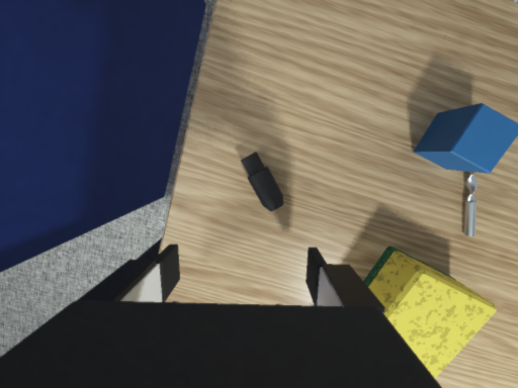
Query: From where this photo was taken, how far away is the cube at (468, 139)? Report lengths in m. Roughly is fine. Digits only.
Result: 0.10
Query: Give me the direct distance from the cube at (468, 139) to point (57, 124). Report lengths in m. Roughly is fine. Digits only.
Result: 0.59
Query: Need depth of point (41, 41) from the camera. Report lengths in m. Roughly is fine. Digits only.
Result: 0.32
